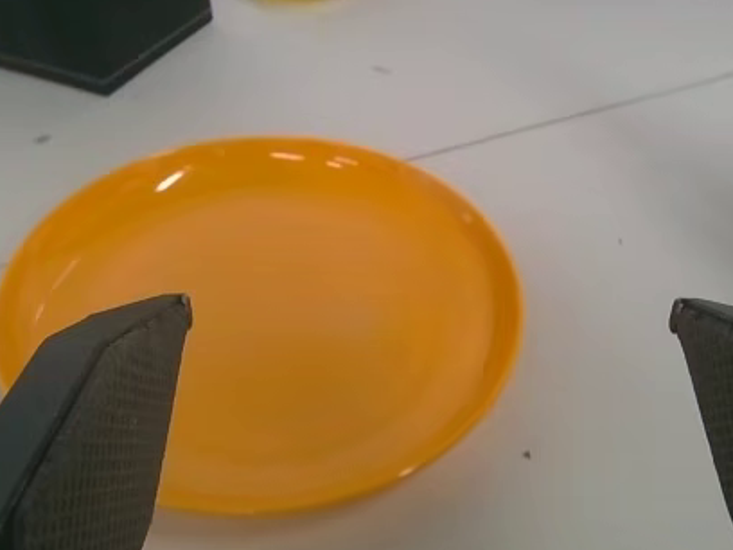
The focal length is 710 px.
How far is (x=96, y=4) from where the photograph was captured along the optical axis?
1.278 feet

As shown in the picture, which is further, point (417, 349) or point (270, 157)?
point (270, 157)

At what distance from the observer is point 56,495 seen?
6.4 centimetres

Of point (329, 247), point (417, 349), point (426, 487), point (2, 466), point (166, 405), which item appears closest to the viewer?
point (2, 466)

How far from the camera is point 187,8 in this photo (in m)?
0.470

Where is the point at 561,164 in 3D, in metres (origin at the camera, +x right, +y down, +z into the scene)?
(0.104, -0.059, 0.379)

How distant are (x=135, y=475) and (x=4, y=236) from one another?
28.0 cm

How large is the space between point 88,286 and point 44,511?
0.240 meters

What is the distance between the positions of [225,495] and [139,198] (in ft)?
0.521

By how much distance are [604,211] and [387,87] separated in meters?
0.161

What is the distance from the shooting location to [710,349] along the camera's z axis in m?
0.092

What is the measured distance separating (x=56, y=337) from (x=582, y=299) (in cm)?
25.3

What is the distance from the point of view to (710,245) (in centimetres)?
33.1

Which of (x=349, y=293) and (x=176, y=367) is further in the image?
(x=349, y=293)

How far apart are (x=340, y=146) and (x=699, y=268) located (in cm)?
17.6

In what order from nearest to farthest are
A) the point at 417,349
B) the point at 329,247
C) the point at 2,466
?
the point at 2,466
the point at 417,349
the point at 329,247

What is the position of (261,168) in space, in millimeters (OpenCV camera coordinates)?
(-51, -52, 346)

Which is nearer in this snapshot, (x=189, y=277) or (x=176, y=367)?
(x=176, y=367)

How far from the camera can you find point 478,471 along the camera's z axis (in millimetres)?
235

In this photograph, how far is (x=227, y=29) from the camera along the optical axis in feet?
1.627

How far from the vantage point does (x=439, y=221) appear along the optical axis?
0.319 metres

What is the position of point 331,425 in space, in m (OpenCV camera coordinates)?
(-0.012, 0.051, 0.243)

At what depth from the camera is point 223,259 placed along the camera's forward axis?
0.304 meters
